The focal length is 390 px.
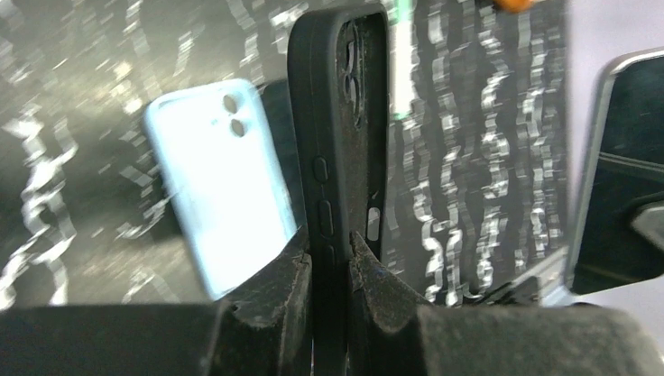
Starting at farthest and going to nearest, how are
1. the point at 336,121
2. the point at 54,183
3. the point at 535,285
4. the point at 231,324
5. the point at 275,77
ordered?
1. the point at 535,285
2. the point at 275,77
3. the point at 54,183
4. the point at 336,121
5. the point at 231,324

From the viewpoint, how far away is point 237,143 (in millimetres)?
288

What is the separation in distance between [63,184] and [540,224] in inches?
24.60

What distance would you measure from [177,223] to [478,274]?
0.395 m

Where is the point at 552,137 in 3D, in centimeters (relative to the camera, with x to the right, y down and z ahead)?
(35.2, -8.0, 61.5)

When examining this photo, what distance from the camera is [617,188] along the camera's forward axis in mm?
202

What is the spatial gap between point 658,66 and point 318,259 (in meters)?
0.182

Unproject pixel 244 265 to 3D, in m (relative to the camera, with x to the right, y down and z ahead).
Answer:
(-0.067, 0.059, 0.298)

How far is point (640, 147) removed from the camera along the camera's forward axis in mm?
190

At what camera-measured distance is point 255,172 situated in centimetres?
29.8

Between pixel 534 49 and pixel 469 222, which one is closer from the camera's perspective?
pixel 469 222

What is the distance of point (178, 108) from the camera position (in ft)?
0.855

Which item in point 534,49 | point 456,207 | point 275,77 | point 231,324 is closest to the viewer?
point 231,324

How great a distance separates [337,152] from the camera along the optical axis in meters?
0.096

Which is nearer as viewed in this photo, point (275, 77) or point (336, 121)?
point (336, 121)

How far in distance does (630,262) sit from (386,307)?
22.1 cm

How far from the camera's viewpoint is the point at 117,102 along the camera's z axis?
0.241 meters

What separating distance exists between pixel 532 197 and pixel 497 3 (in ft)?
0.930

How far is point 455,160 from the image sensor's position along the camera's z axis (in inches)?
18.03

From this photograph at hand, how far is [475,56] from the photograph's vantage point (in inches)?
18.39

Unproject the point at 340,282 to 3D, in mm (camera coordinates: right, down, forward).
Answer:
(2, 26, 108)

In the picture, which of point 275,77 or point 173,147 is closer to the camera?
point 173,147

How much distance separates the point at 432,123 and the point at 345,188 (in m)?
0.351
